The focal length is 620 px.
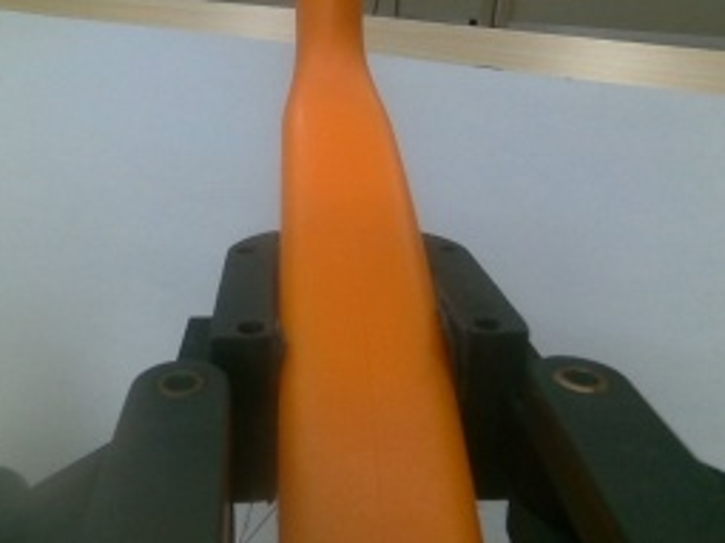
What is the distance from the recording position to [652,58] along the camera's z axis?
40.1cm

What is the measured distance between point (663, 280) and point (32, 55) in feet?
1.213

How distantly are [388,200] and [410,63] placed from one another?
27.0 cm

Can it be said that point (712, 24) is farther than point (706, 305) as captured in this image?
Yes

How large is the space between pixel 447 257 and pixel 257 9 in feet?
1.387

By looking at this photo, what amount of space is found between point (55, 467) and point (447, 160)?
201 millimetres

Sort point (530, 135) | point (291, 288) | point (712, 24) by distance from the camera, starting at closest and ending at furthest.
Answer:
point (291, 288) → point (530, 135) → point (712, 24)

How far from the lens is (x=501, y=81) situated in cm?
33.8

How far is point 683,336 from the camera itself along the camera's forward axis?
0.703 feet

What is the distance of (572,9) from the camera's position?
53.17 inches

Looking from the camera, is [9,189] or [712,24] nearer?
[9,189]

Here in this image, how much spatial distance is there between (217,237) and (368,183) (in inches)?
5.77

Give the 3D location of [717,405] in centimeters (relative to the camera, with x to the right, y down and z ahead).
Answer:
(10.3, 3.9, 19.6)

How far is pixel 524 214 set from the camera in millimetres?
258

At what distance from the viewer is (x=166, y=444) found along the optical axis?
60 mm

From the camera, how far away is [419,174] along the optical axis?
10.87 inches

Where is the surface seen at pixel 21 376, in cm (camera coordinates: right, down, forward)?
(-11.3, 3.5, 19.3)

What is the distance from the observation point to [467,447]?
0.273 ft

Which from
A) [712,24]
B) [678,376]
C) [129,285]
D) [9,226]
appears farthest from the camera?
[712,24]

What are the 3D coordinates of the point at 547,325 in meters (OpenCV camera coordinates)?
(0.061, 0.018, 0.216)

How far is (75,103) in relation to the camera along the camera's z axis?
0.320 m

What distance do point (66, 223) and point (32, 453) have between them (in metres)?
0.109

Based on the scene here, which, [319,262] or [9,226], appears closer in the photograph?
[319,262]
